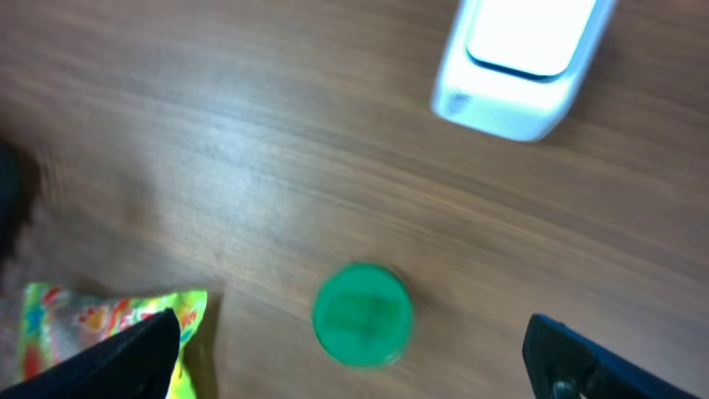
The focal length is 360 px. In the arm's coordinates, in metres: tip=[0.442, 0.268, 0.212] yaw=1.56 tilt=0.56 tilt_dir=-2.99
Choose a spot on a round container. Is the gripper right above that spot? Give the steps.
Round container: at (362, 309)
Going straight down, the gripper lands at: (374, 278)
Error right in the picture ≈ -0.008 m
Error up in the picture ≈ -0.020 m
Picture right, in the arm's axes = (cos(yaw), sin(yaw)) = (cos(1.56), sin(1.56)) = (0.011, 1.000)
Picture up, in the arm's axes = (-sin(yaw), cos(yaw)) = (-1.000, 0.011)
Move = error right × picture right + error up × picture up = -0.008 × (0.011, 1.000) + (-0.020) × (-1.000, 0.011) = (0.020, -0.008) m
New position = tip + move = (0.442, 0.268) + (0.020, -0.008) = (0.462, 0.260) m
Distance to move = √(0.020² + (-0.008)²) = 0.022 m
Lined up (within 0.02 m)? 0.022 ≥ 0.02, so no
